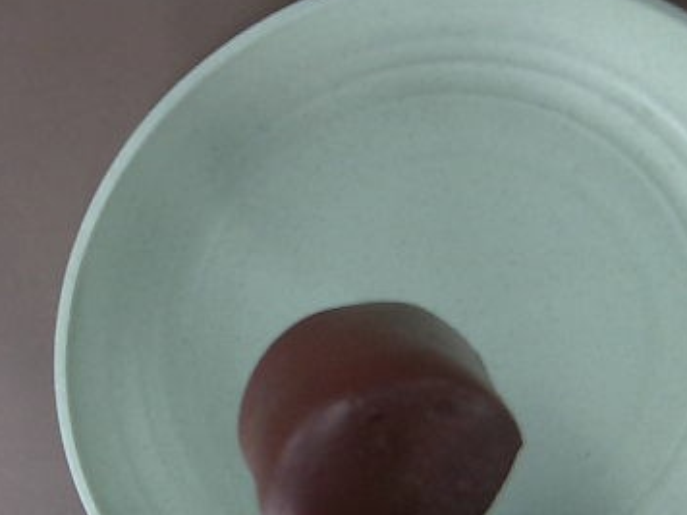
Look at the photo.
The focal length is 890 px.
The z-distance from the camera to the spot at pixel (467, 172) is 9 in.
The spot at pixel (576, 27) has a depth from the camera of 8 in.
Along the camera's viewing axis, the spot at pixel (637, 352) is 10 in out.
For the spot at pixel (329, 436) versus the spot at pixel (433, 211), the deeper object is the spot at pixel (433, 211).
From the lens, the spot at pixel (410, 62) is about 9 in away.
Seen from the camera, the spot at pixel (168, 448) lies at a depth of 9 in.
